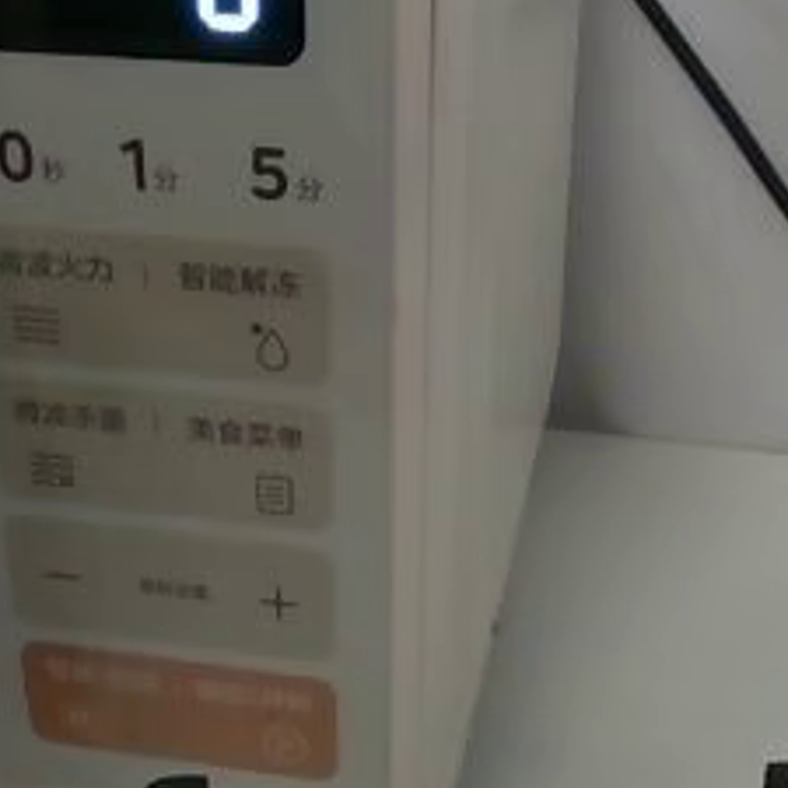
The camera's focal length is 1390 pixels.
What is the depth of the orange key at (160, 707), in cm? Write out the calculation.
True size: about 5.9 cm
Opposite edges: (24, 687), (336, 733)
Size in the image = sqrt((336 - 24)^2 + (733 - 687)^2) = 315 px
Depth = focal length * true size / size in the image = 1390 * 5.9 / 315 = 26.0 cm
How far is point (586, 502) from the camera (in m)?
0.495
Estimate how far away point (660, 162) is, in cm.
49.3
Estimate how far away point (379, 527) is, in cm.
22.6
